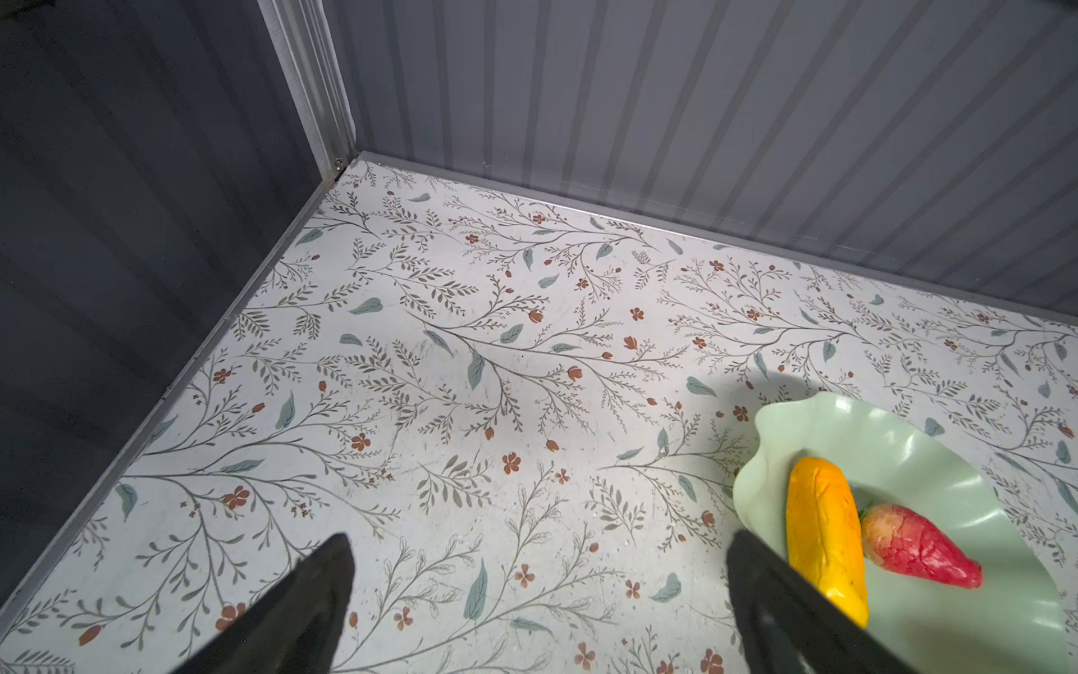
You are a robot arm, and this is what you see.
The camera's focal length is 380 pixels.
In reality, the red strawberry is 1.6 in wide.
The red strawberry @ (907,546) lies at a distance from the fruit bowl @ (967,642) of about 2.6 in.
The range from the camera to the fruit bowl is 10.6 in.
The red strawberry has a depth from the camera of 11.2 in.
